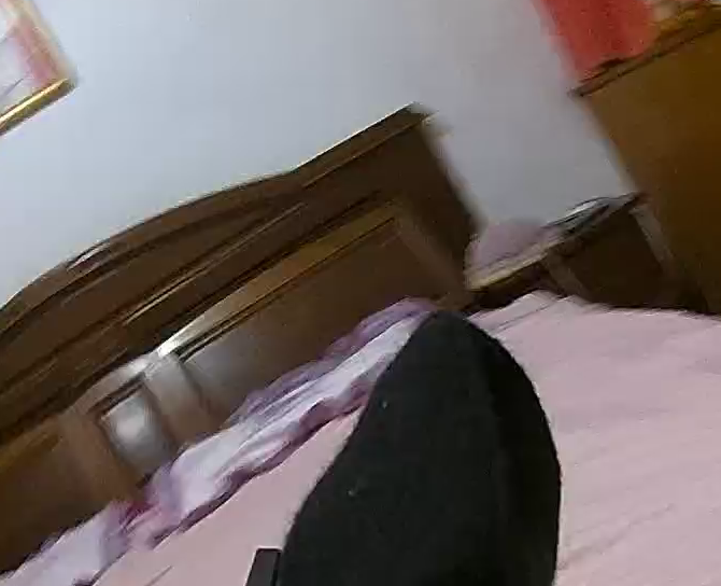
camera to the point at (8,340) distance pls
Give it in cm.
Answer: 206 cm.
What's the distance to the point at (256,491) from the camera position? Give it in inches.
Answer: Somewhere near 55 in.
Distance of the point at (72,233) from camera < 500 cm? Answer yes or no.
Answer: Yes.
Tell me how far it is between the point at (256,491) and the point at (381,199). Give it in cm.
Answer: Around 110 cm.
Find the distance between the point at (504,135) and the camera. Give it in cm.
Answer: Its depth is about 240 cm.
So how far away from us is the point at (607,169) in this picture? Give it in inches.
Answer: Around 96 in.
